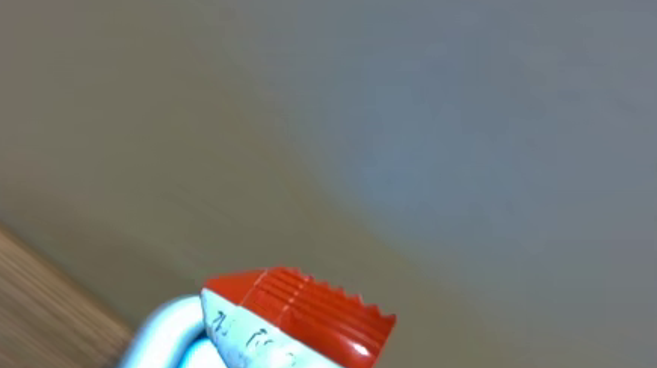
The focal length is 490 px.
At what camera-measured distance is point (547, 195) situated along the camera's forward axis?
172 mm

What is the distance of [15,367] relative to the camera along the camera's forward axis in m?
0.164

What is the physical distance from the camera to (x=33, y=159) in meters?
0.178

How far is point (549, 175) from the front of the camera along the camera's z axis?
0.553 ft

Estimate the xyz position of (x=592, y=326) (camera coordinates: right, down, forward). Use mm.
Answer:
(97, 53, 193)

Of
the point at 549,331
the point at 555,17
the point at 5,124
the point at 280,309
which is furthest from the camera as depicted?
the point at 549,331

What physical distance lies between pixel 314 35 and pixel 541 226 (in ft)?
0.328

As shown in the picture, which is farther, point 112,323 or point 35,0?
point 112,323

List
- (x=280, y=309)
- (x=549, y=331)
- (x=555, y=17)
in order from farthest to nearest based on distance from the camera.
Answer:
1. (x=549, y=331)
2. (x=555, y=17)
3. (x=280, y=309)

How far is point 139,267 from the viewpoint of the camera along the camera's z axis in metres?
0.196

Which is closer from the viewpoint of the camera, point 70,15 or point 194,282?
point 70,15

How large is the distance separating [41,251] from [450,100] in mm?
173

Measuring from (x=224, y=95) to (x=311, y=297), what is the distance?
99 millimetres

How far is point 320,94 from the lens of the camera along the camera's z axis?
6.35 inches

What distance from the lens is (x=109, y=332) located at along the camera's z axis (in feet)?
0.665

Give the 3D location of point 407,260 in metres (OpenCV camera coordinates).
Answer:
(0.028, 0.028, 0.186)

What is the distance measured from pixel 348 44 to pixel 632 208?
106 millimetres

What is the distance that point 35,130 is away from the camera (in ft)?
0.567

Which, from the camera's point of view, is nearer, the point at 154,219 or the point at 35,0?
the point at 35,0

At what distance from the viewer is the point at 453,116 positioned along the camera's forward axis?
162mm

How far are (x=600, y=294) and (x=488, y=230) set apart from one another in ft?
0.159

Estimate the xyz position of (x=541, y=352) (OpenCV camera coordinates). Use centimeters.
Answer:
(8.2, 6.6, 20.0)

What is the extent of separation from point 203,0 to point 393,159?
80 millimetres
